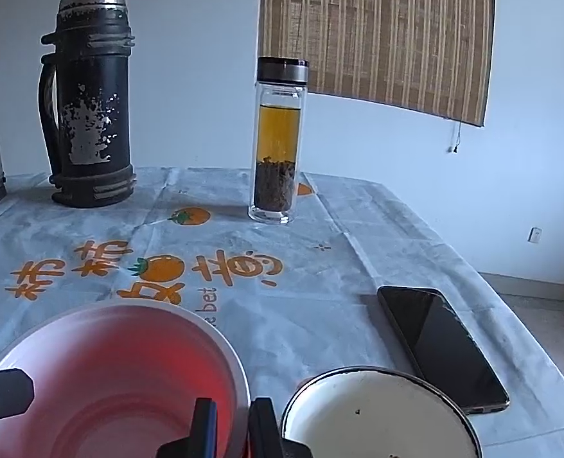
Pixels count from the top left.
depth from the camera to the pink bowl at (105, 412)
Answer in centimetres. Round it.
16 cm
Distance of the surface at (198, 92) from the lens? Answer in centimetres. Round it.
170 cm
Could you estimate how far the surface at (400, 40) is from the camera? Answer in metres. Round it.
1.70 m
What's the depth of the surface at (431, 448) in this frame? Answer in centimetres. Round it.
19 cm
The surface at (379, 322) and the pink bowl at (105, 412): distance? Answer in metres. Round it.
0.25 m
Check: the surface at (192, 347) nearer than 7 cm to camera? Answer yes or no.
No
